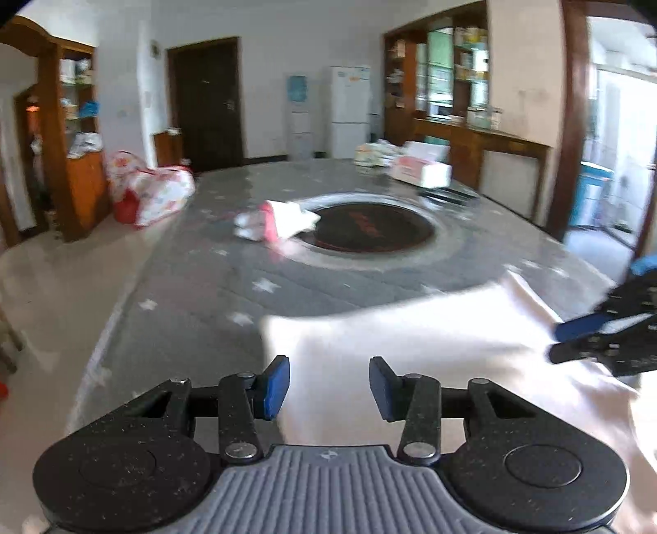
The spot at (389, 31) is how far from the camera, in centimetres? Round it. Estimated at 319 cm.
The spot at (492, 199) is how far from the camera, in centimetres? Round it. Estimated at 242 cm.
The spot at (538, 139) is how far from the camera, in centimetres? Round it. Estimated at 170 cm.
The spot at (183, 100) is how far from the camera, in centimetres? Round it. Estimated at 336 cm.
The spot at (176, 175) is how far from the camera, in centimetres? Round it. Estimated at 243 cm.
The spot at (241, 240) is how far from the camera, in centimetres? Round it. Estimated at 44 cm.
